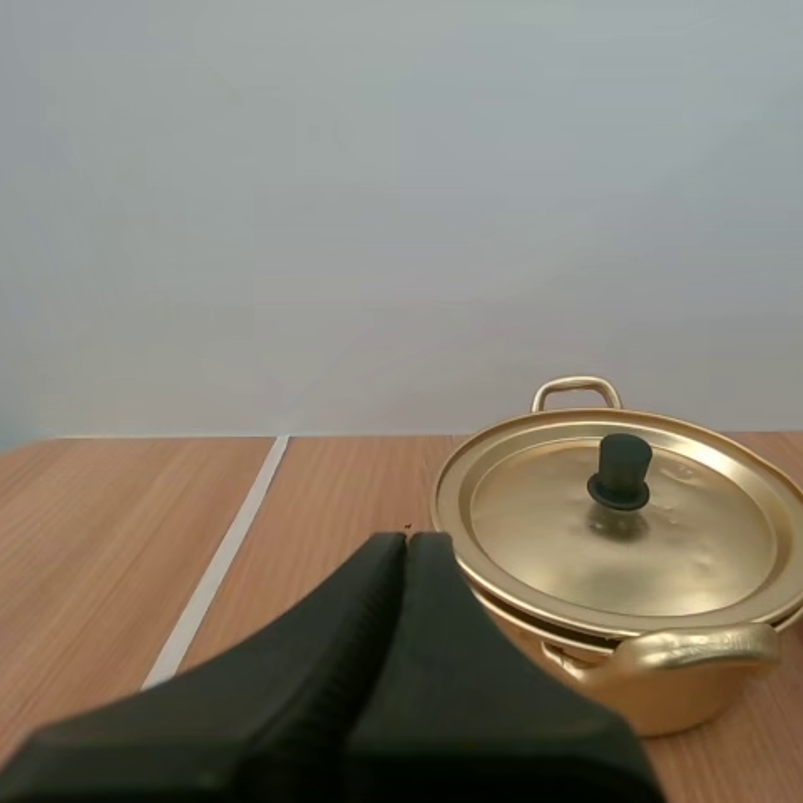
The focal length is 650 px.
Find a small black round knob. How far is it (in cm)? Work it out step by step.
Location: (619, 485)
Edges: (616, 509), (622, 434)
Span in pixels = sqrt((622 - 616)^2 + (509 - 434)^2) = 75 px
Actual span ≈ 3.2 cm
Depth = focal length * actual span / span in pixels = 650 * 3.2 / 75 = 27.7 cm
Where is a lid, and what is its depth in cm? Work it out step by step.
Location: (614, 522)
Edges: (461, 448), (799, 607)
Span in pixels = sqrt((799 - 461)^2 + (607 - 448)^2) = 374 px
Actual span ≈ 16.6 cm
Depth = focal length * actual span / span in pixels = 650 * 16.6 / 374 = 28.9 cm
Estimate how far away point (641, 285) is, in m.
0.45
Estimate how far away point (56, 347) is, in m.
0.47
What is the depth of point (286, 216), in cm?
42.6
